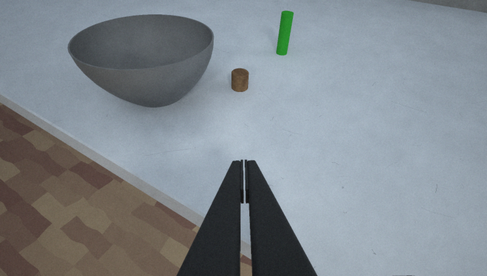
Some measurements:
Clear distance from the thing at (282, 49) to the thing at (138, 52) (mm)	136
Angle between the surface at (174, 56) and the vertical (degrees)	37
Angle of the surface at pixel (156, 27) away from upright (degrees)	14
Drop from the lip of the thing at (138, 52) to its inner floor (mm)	67
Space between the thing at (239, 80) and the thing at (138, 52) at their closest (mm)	34
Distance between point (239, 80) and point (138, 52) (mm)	149
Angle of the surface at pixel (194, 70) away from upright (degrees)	16
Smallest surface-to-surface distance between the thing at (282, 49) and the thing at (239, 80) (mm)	114
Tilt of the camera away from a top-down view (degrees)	46
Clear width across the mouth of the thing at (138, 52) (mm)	148
